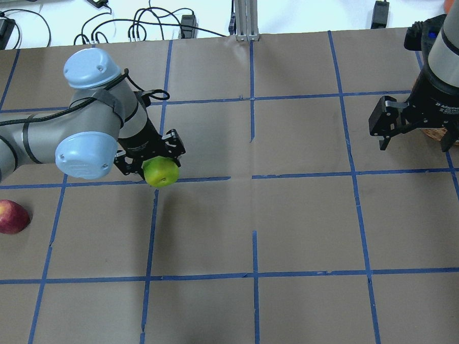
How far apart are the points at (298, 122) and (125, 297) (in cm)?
59.9
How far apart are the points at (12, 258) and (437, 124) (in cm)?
91.5
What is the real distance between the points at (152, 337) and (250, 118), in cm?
57.6
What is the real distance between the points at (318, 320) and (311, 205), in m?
0.253
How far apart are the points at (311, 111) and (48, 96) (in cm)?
75.6
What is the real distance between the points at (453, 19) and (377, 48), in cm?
75.4
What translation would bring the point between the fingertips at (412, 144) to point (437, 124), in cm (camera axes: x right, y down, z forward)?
0.1, -2.0, -7.0
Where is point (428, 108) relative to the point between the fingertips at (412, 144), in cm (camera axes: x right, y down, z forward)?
-3.9, -3.0, -12.5
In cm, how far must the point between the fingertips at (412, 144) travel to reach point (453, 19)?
24.1
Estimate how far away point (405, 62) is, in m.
1.002
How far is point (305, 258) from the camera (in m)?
0.796
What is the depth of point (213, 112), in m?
0.970
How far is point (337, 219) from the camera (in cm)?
82.9
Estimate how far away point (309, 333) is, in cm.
73.0
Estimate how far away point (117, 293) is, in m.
0.783
